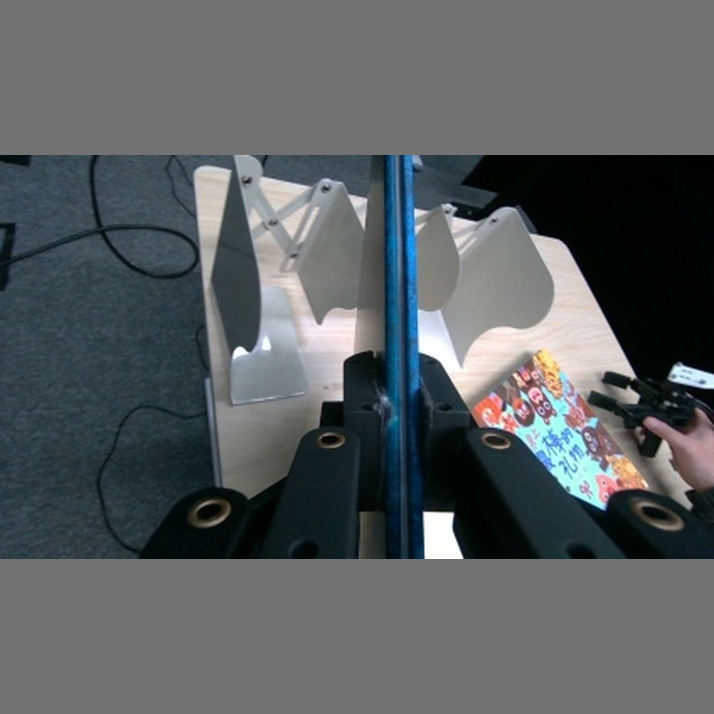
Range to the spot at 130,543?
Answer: 77.4 centimetres
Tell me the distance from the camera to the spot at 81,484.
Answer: 77.8 centimetres
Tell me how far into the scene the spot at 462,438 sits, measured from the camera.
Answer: 7.4 centimetres
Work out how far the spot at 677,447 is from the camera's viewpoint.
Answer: 54.4 centimetres
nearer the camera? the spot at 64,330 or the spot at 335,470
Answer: the spot at 335,470
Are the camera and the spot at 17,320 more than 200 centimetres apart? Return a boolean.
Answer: false
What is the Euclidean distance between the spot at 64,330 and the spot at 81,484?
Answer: 37.4 centimetres
